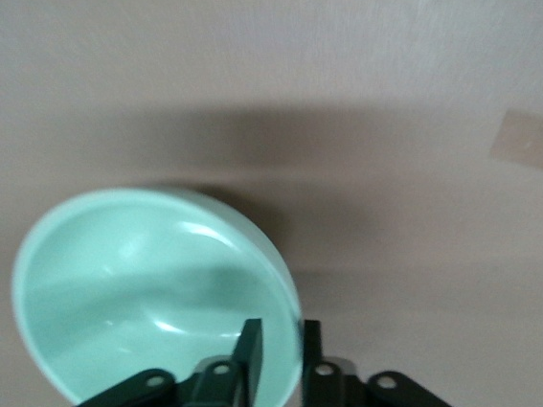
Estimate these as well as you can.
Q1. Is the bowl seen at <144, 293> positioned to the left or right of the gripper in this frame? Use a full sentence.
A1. To center on the bowl seen at <144, 293>, the arm must translate left.

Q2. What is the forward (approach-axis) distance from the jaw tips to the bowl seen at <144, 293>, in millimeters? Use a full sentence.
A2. Only counting the approach direction, the bowl seen at <144, 293> is forward of the fingertip plane by 45 mm.

